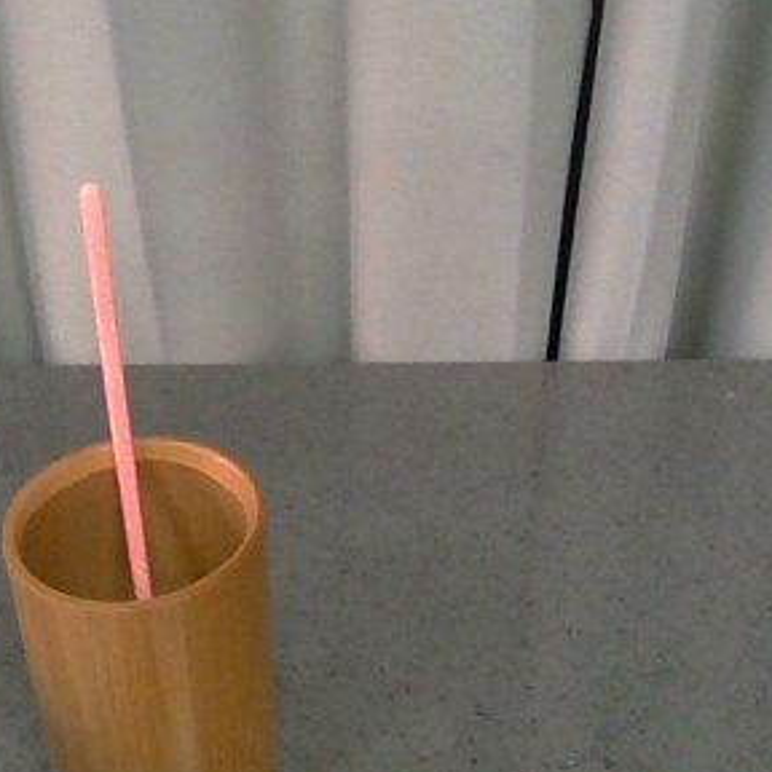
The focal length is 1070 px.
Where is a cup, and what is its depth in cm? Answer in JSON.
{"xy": [154, 687], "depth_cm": 31.5}
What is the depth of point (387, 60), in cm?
56.1
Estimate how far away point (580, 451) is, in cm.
57.3
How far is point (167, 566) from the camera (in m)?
0.39
